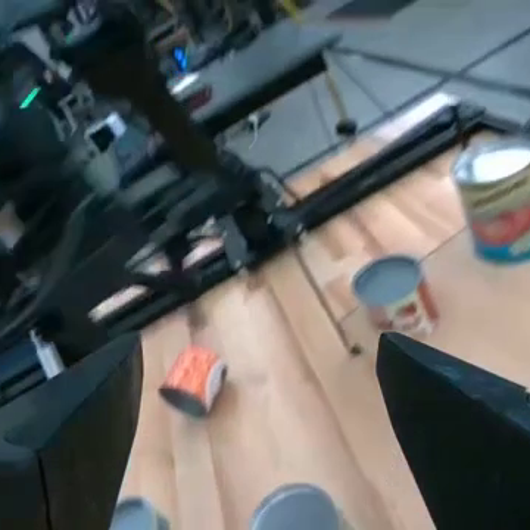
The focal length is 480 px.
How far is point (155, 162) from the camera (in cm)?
117.9
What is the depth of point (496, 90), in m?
2.422
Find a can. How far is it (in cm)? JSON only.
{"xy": [498, 167], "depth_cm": 41.1}
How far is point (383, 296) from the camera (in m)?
0.421
